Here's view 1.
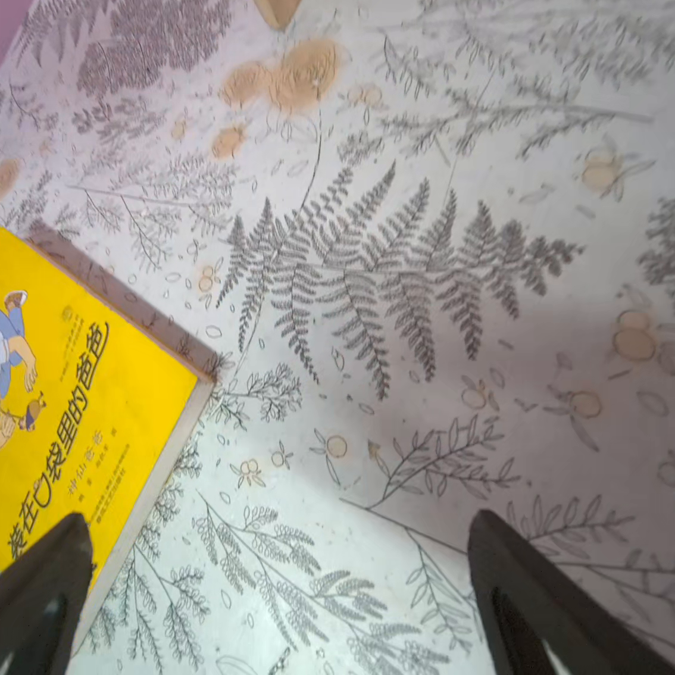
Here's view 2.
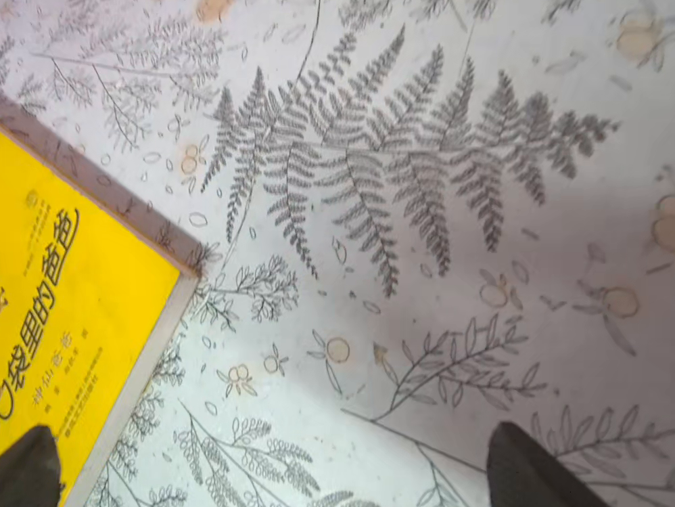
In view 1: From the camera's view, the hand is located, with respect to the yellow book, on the right.
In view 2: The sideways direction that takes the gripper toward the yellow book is left.
